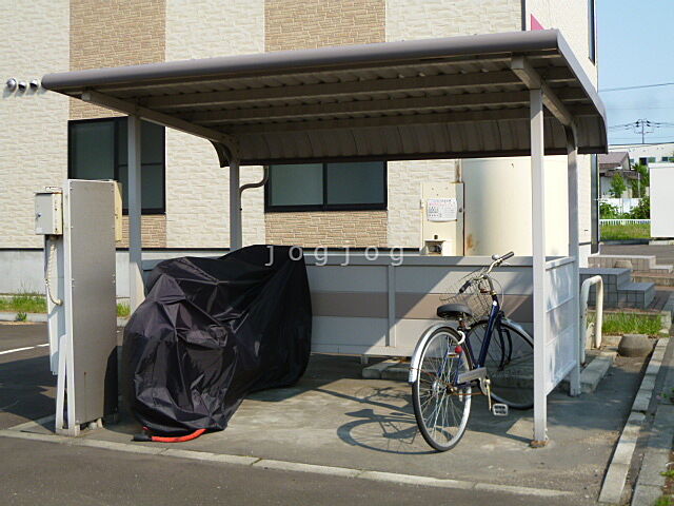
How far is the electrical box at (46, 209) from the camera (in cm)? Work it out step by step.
Edges: (48, 187), (48, 235)
Real size ≈ 30.1 cm
Apparent size = 235 − 187 = 48 px
Focal length ≈ 920 px
Depth = focal length × real size ÷ apparent size = 920 × 30.1 ÷ 48 = 576.9 cm
